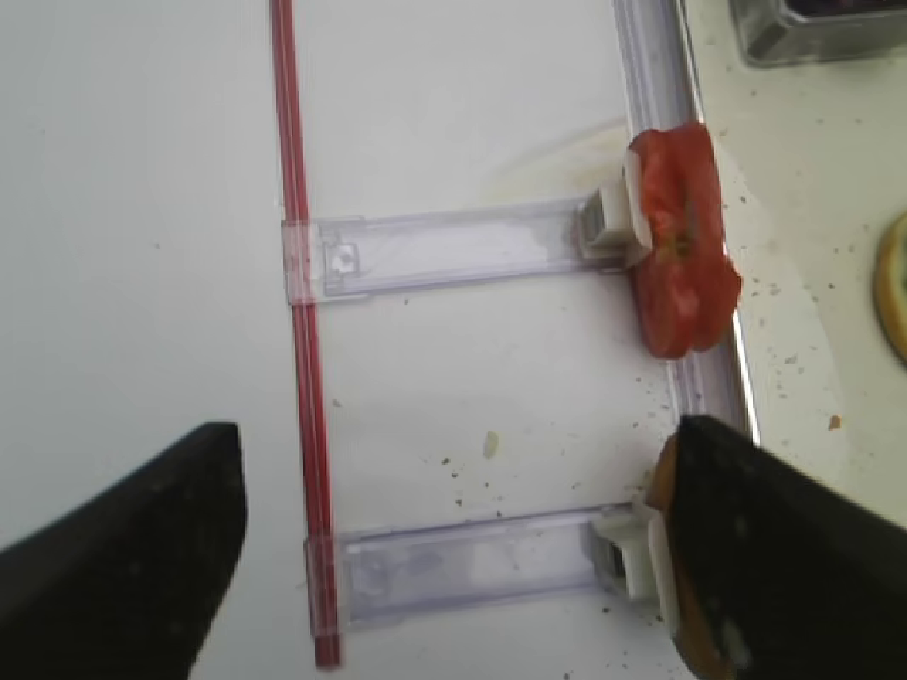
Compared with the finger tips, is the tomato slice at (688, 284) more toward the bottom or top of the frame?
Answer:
top
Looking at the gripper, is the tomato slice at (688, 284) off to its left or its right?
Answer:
right
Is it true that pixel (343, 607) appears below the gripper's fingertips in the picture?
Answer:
yes
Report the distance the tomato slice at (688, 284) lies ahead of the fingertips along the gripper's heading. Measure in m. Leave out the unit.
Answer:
0.146
